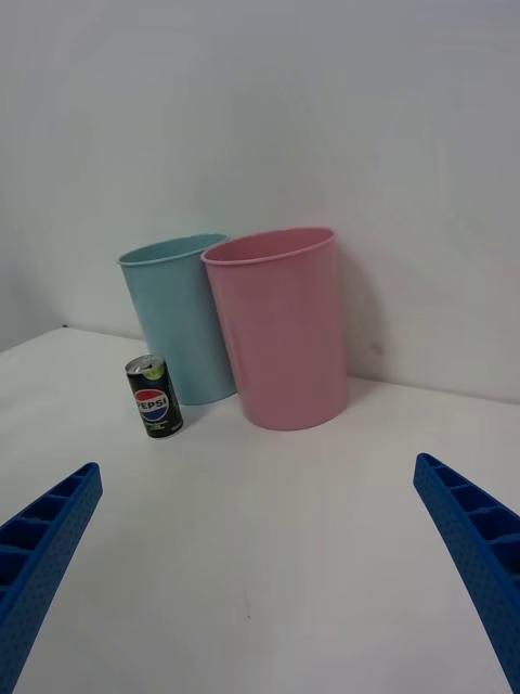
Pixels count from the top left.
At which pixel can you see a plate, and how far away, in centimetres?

This image doesn't seem to have a plate in it.

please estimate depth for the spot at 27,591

Roughly 9 cm from the viewpoint.

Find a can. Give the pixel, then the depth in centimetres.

155,396, 55 cm

